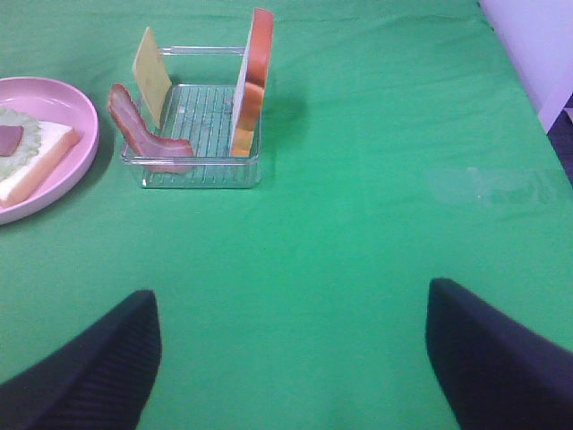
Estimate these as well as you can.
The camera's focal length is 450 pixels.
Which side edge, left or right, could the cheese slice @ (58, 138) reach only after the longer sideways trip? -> Right
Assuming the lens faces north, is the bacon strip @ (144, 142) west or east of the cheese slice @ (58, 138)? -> East
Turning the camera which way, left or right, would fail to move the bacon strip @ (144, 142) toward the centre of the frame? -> Right
